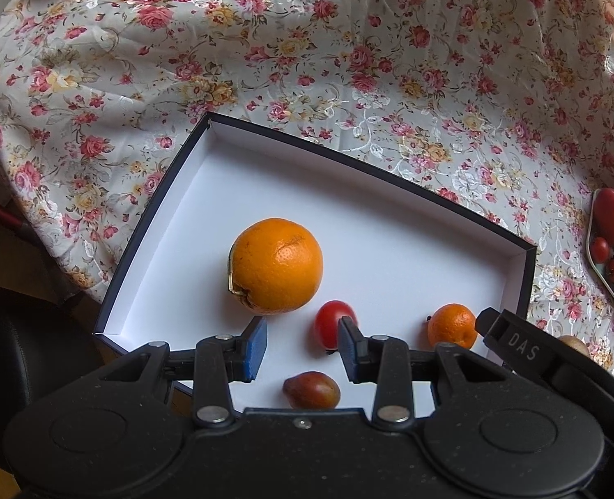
Is point (302, 111) less than 16 cm out from the lens? True or false? Answer: false
In this picture, how far from the camera is point (518, 123) (centimetres)? Just the number. Answer: 31.0
Could you estimate how far point (276, 353) is from the camera (centimetres)? Just the number. Answer: 23.1
What is the true 3D distance from point (518, 123) to point (302, 111) (centimetres)? Just the number. Answer: 28.7
From the camera, how far is point (433, 324) (centimetres)? Just the number. Answer: 22.1
How far is point (194, 249) from where the picture was taken (centimetres)? Just the number. Answer: 25.1
